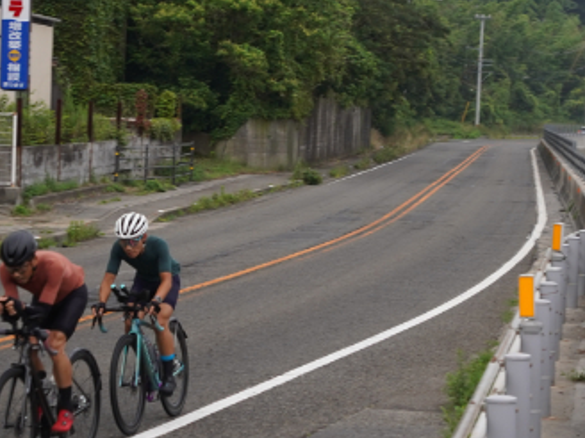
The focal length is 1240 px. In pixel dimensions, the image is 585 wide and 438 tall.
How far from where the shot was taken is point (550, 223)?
1214 inches

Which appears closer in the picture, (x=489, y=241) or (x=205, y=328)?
(x=205, y=328)

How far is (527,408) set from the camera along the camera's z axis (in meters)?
7.77

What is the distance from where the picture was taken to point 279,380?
1221 centimetres

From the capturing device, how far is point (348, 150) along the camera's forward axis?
63261 millimetres

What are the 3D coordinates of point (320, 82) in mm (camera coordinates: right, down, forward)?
(1219, -5960, 53916)

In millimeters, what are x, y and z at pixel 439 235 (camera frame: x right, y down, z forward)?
(3379, 389, 28224)

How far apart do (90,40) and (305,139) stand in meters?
13.0

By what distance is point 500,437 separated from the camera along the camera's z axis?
259 inches

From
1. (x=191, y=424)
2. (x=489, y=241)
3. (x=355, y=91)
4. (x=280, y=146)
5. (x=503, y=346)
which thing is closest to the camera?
(x=191, y=424)

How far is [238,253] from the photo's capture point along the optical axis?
23771 mm

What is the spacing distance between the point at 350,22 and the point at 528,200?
2535cm

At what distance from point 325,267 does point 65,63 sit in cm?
2321

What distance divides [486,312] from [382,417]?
662 centimetres

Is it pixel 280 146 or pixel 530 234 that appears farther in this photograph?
pixel 280 146

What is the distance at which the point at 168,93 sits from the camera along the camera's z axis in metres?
44.2

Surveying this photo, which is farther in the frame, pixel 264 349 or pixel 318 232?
pixel 318 232

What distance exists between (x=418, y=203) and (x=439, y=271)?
15.5 m

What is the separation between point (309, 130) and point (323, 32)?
15.0 feet

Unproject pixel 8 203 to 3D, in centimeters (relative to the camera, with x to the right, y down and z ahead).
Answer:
(-659, -36, 2930)

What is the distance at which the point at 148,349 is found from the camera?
9911 mm

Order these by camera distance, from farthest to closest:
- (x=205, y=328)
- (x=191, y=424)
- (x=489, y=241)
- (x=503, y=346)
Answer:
1. (x=489, y=241)
2. (x=205, y=328)
3. (x=503, y=346)
4. (x=191, y=424)

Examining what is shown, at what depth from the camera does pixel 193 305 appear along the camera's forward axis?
17179mm
